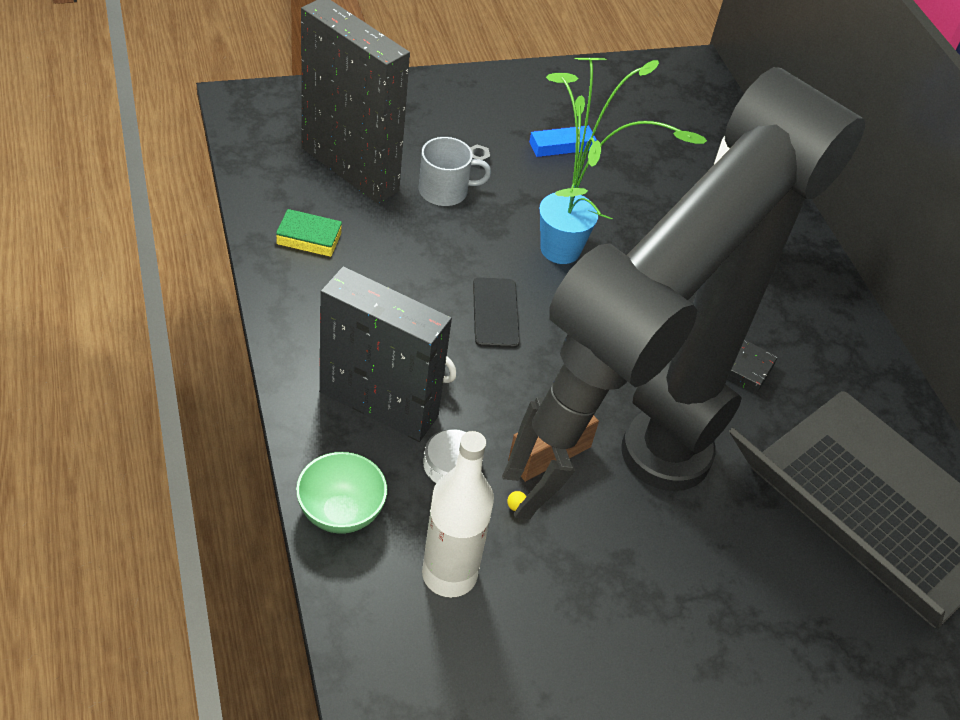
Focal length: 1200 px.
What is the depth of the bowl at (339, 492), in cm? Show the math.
Physical size ≈ 11.5 cm
Opposite edges: (311, 521), (370, 462)
Size in pixels = √((370 - 311)² + (521 - 462)²) = 83 px
Depth = focal length × physical size / size in pixels = 1200 × 11.5 / 83 = 166.3 cm
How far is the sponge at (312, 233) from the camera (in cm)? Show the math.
Physical size ≈ 10.0 cm
Opposite edges: (280, 226), (338, 239)
Size in pixels = √((338 - 280)² + (239 - 226)²) = 59 px
Depth = focal length × physical size / size in pixels = 1200 × 10.0 / 59 = 203.4 cm
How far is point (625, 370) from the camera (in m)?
1.20
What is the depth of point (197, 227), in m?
3.24
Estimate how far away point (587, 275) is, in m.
1.21
